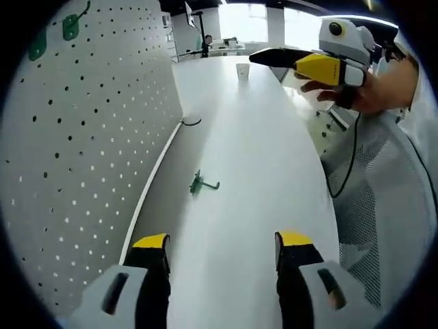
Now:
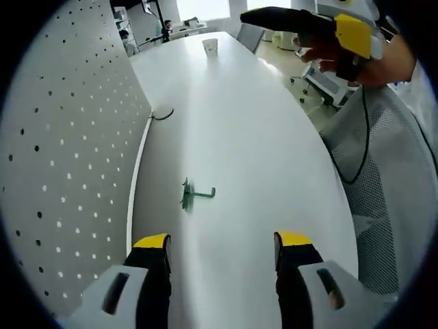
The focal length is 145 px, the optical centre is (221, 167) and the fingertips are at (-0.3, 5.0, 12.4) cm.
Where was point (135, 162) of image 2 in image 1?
[156, 162]
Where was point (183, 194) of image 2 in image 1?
[194, 181]
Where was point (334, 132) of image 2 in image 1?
[333, 157]
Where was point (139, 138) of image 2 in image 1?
[167, 137]
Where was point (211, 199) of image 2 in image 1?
[215, 190]
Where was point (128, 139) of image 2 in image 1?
[156, 139]
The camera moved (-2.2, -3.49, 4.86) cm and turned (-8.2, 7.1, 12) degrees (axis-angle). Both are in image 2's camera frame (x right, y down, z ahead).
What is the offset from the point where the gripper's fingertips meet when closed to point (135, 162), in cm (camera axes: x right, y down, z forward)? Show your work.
In image 1: (156, 162)
Lens distortion: too large to triangulate
Estimated depth ≈ 23.3 cm
Right of the camera ≈ -15.7 cm
Down from the camera ≈ -0.8 cm
Offset = (right, down, depth) - fingertips = (-15.7, -0.8, 23.3) - (-0.3, 5.0, 12.4) = (-15.4, -5.8, 10.9) cm
If I closed now, would that point be between the fingertips? no
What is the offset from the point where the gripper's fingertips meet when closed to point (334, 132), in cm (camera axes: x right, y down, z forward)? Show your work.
In image 1: (333, 157)
Lens distortion: too large to triangulate
Estimated depth ≈ 21.0 cm
Right of the camera ≈ 21.7 cm
Down from the camera ≈ -6.6 cm
Offset = (right, down, depth) - fingertips = (21.7, -6.6, 21.0) - (-0.3, 5.0, 12.4) = (22.0, -11.6, 8.6) cm
If I closed now, would that point be between the fingertips? no
